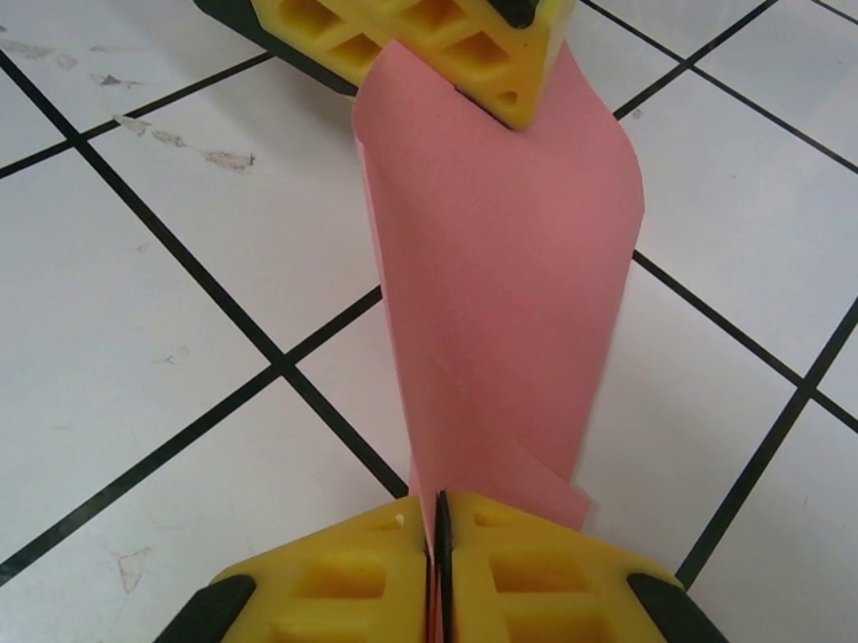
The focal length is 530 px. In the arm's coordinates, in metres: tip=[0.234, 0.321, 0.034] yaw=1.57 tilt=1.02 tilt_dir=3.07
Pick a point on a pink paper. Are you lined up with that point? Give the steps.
Pink paper: pixel (480, 402)
Where the gripper would land if lowered straight down: (426, 547)
Gap right in the picture ≈ 0.013 m
Gap up in the picture ≈ 0.033 m
Picture right, in the arm's axes = (cos(yaw), sin(yaw)) = (cos(1.57), sin(1.57)) = (0.001, 1.000)
Picture up, in the arm's axes = (-sin(yaw), cos(yaw)) = (-1.000, 0.001)
Move = gap right · picture right + gap up · picture up = 0.013 · (0.001, 1.000) + 0.033 · (-1.000, 0.001) = (-0.033, 0.013) m
Target = tip + move = (0.234, 0.321) + (-0.033, 0.013) = (0.201, 0.334) m
Distance to move = √((-0.033)² + 0.013²) = 0.035 m
Lined up (within 0.02 m)? 0.035 ≥ 0.02, so no
